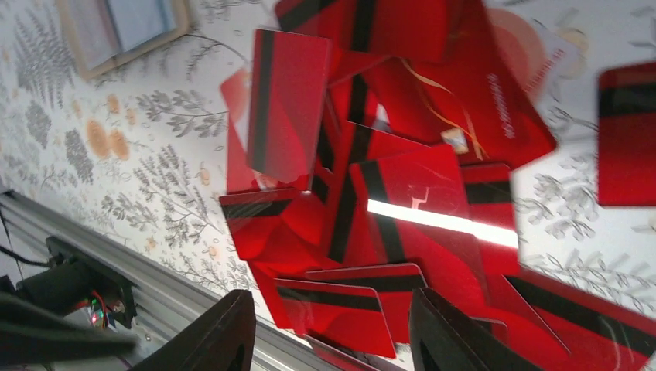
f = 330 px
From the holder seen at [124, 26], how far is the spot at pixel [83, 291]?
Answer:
approx 0.336 m
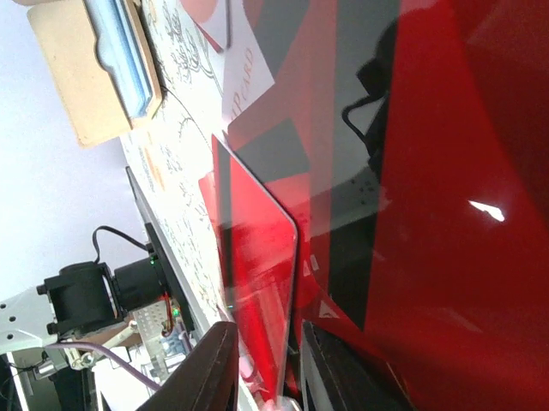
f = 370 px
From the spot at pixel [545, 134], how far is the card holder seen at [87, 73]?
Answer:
approx 0.291 m
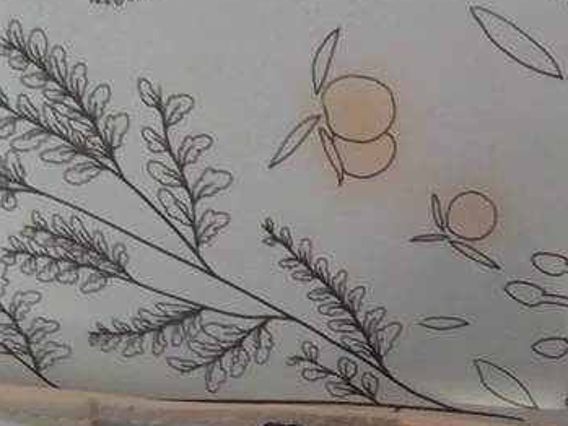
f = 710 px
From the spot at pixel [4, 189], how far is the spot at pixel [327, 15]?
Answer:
approx 0.050 m
